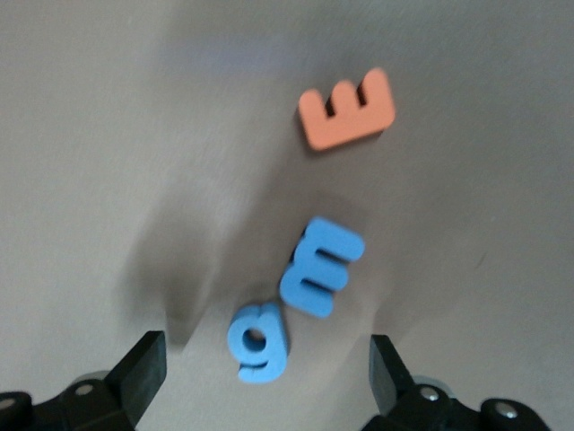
**Question:** how far is it the spot at (484, 189) to the spot at (408, 52)
I need it in metres.
**Answer:** 0.060

**Question:** How far back from the lens is the spot at (446, 181) in metres?
**Answer:** 0.134

**Question:** Estimate the distance from the camera to the spot at (396, 77). I need it in metres.
**Answer:** 0.126

**Question:** What's the spatial distance between the spot at (497, 263) and the spot at (457, 313) in metres?
**Answer:** 0.027

**Question:** What's the 3D distance the spot at (396, 77) to the spot at (446, 181) in metres?
**Answer:** 0.044

**Question:** For this photo, is the spot at (457, 313) or the spot at (408, 52) closer to the camera?
**Answer:** spot at (408, 52)

**Question:** What's the depth to the spot at (484, 189) in metres?
**Answer:** 0.135

